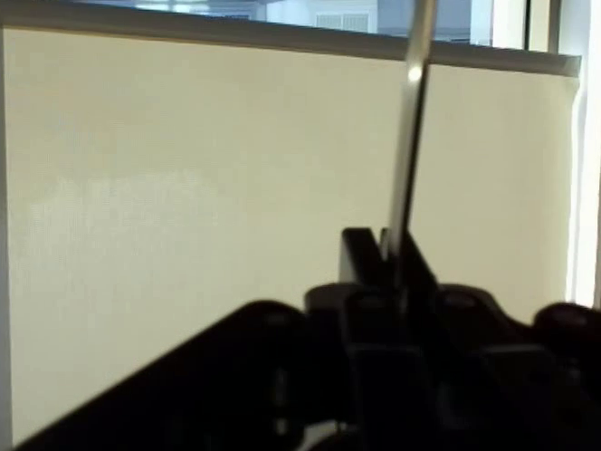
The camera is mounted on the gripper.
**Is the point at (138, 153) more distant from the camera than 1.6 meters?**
no

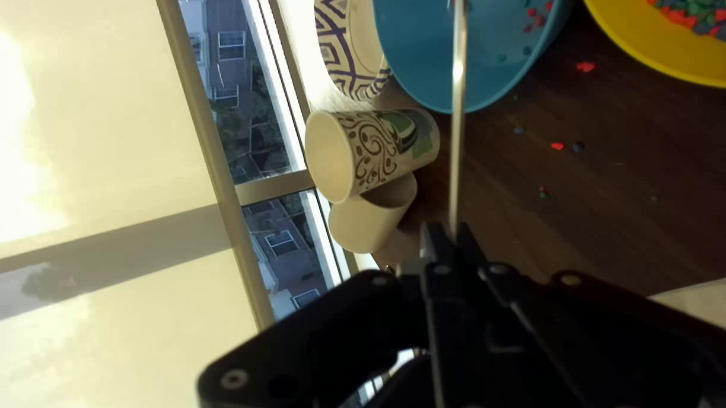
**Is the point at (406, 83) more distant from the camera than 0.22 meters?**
yes

